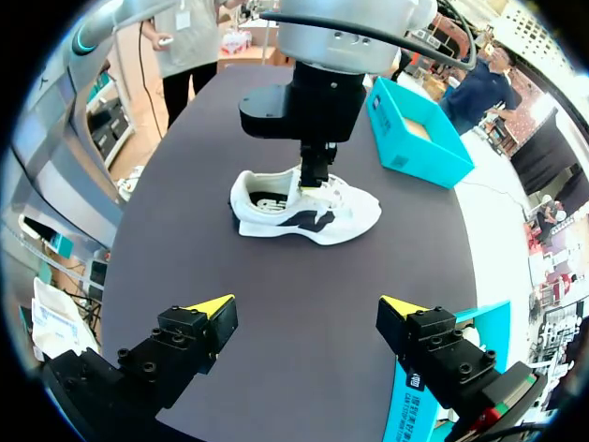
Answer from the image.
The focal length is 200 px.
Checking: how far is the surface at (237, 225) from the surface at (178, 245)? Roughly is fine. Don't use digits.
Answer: five inches
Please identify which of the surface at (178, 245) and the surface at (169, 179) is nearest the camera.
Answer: the surface at (178, 245)
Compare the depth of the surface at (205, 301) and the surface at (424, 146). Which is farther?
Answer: the surface at (424, 146)
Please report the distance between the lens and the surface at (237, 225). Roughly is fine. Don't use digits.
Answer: fifteen inches
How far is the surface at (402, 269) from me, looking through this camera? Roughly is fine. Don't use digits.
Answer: fifteen inches
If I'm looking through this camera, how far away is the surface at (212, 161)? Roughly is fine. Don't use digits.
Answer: seventeen inches
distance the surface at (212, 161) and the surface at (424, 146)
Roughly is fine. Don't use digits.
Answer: twenty-one inches
